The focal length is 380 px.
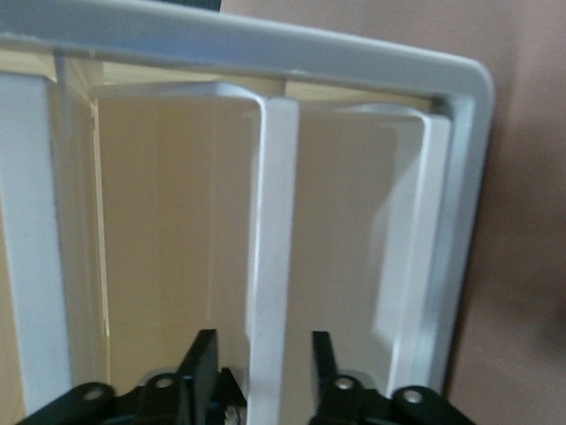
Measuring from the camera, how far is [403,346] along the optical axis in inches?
6.48

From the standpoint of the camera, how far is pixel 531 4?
0.14 m

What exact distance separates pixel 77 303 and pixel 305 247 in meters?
0.17

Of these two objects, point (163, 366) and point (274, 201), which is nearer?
point (274, 201)

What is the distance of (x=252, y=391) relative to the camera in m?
0.13

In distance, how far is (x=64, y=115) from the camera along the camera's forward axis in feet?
0.35

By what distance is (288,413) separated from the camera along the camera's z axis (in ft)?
0.94

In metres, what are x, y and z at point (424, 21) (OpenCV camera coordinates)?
(0.069, -0.094, 0.187)

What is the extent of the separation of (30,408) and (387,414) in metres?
0.10

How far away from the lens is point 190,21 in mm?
95

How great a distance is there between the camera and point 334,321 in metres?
0.24

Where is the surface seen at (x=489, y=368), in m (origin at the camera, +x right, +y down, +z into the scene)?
(0.084, 0.064, 0.153)

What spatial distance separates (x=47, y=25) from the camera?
0.08 m

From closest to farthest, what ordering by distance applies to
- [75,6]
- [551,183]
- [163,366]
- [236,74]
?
[75,6], [236,74], [551,183], [163,366]

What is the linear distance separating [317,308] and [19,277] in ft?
0.62

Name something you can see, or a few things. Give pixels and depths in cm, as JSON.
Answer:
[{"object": "white drawer lip", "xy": [273, 237], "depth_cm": 12.3}]

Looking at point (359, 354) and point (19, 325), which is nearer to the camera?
point (19, 325)

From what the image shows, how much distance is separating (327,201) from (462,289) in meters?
0.10
